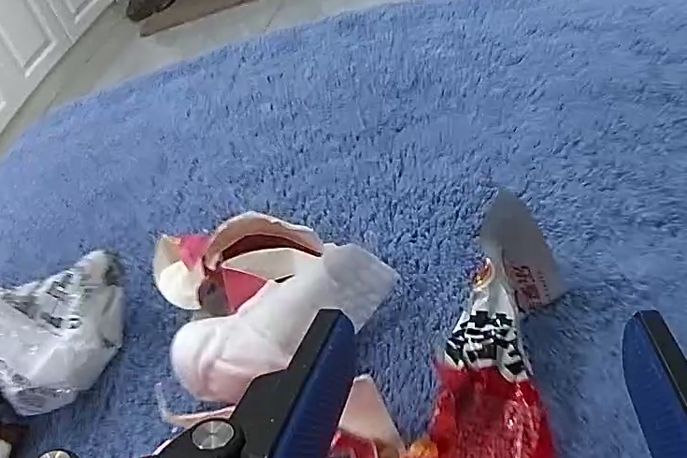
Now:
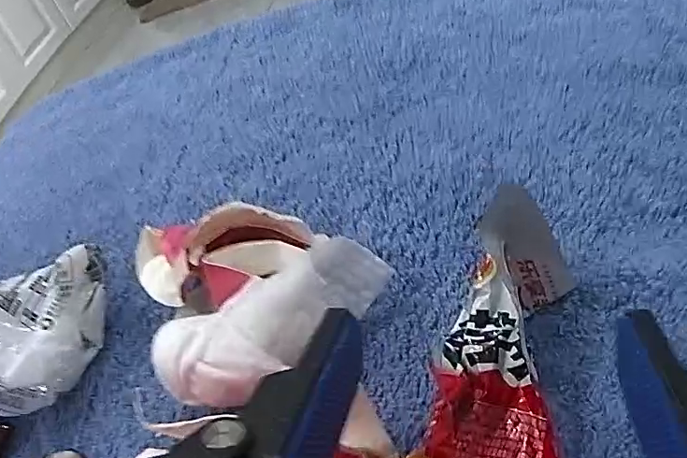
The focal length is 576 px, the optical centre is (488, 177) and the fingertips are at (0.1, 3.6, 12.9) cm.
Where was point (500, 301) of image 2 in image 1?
[498, 303]
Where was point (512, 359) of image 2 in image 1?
[509, 356]
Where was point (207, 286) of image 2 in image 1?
[223, 290]
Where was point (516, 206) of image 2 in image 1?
[512, 216]
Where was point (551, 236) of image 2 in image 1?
[545, 244]
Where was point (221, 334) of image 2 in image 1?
[237, 334]
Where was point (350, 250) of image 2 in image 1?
[359, 256]
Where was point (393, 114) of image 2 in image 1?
[397, 131]
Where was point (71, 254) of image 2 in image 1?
[91, 259]
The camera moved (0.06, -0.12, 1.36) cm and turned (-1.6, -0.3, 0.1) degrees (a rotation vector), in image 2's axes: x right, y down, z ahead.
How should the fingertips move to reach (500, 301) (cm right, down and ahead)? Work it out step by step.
Match in image 1: (498, 303)
Lens distortion: small
Without the rotation = (498, 303) rotated by (1.6, 0.3, -0.1) degrees = (501, 286)
Shift in y = 286 - 301 = -15 px
Pixels from centre = 286 - 177 = 109 px
Depth = (focal length * move down - pixels from centre * move ahead) / shift = (576 * (-0.12) - 109 * 1.36) / (-15) = (-69.12 - 148.24) / (-15) = -217.36 / (-15) = 14.5 cm
Right of the camera = (x - centre x) * depth / focal length = (500 - 488) * 14.5 / 576 = 0.3 cm
Down from the camera = (y - centre y) * depth / focal length = (301 - 177) * 14.5 / 576 = 3.1 cm
Offset = (right, down, depth) - fingertips = (0.3, 3.1, 14.5) - (0.1, 3.6, 12.9) = (0.2, -0.5, 1.6) cm
Is that point where the fingertips would close? no
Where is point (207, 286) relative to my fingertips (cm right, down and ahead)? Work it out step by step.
Match in image 1: (223, 290)
Lens distortion: too large to triangulate
Estimated depth ~ 15.5 cm
Right of the camera ~ -8.4 cm
Down from the camera ~ 3.3 cm
Offset = (right, down, depth) - fingertips = (-8.4, 3.3, 15.5) - (0.1, 3.6, 12.9) = (-8.5, -0.3, 2.6) cm
Is that point where the fingertips would close? no
